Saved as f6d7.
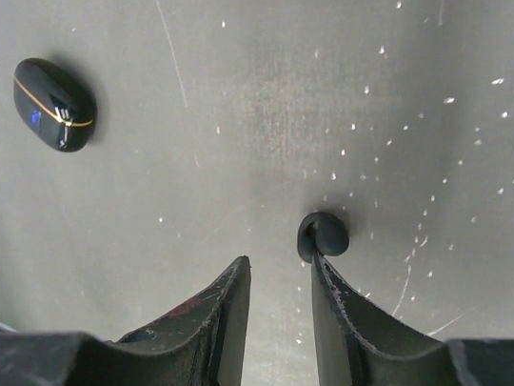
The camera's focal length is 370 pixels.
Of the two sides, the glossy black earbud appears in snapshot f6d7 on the left.
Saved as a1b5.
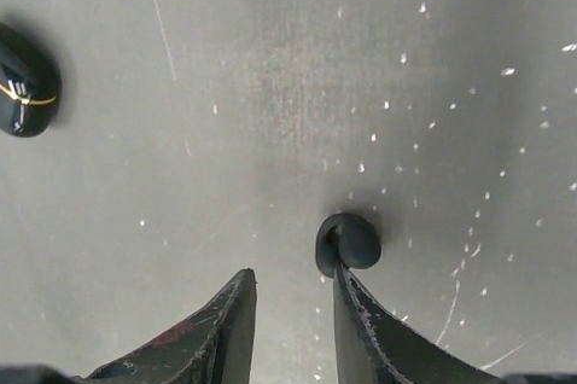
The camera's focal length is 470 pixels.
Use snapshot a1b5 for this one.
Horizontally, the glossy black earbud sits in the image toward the left.
